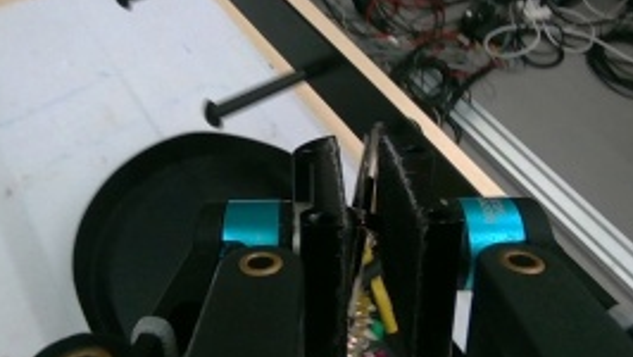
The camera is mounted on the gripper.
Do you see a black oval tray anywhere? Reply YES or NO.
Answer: YES.
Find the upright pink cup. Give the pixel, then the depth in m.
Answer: Not in this picture.
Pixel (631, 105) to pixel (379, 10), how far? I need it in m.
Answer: Approx. 0.67 m.
